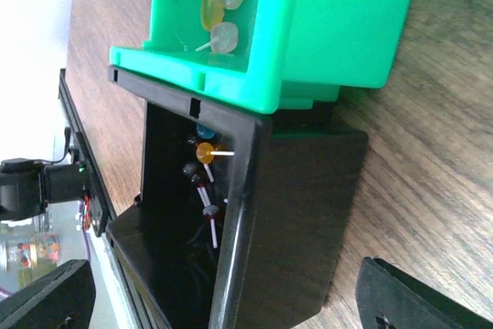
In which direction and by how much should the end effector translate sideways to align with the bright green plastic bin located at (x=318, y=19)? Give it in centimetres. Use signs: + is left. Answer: -3.0
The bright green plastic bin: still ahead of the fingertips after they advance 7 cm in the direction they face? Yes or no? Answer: No.
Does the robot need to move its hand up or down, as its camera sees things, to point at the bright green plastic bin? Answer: up
